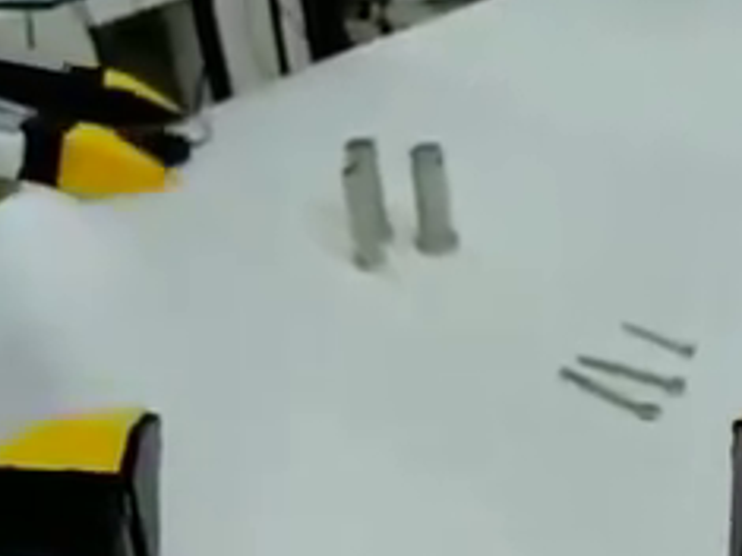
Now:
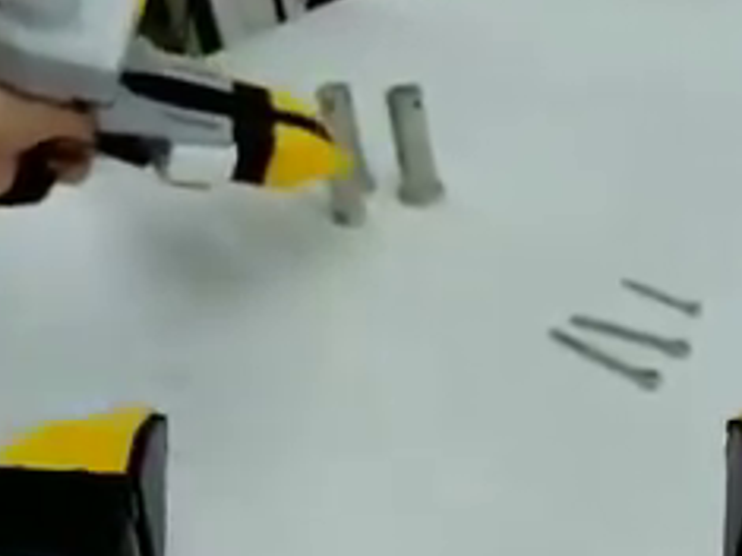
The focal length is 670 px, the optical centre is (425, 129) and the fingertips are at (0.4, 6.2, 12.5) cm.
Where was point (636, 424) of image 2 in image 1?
[636, 459]
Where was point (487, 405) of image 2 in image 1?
[500, 436]
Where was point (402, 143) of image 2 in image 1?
[421, 196]
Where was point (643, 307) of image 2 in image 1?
[642, 349]
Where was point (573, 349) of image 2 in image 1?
[578, 384]
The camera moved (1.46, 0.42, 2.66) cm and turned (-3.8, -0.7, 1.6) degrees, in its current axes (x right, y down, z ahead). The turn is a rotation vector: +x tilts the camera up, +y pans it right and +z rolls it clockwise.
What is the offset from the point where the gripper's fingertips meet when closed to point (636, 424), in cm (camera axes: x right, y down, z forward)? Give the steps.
In image 1: (636, 459)
Lens distortion: too large to triangulate
Depth: about 21.8 cm
Right of the camera: about 7.7 cm
Down from the camera: about 10.7 cm
Offset = (right, down, depth) - fingertips = (7.7, 10.7, 21.8) - (0.4, 6.2, 12.5) = (7.3, 4.5, 9.3) cm
Between the fingers? no
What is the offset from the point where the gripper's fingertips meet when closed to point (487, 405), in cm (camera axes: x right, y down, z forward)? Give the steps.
In image 1: (500, 436)
Lens distortion: too large to triangulate
Depth: about 23.8 cm
Right of the camera: about 2.4 cm
Down from the camera: about 10.5 cm
Offset = (right, down, depth) - fingertips = (2.4, 10.5, 23.8) - (0.4, 6.2, 12.5) = (2.0, 4.3, 11.3) cm
Between the fingers? no
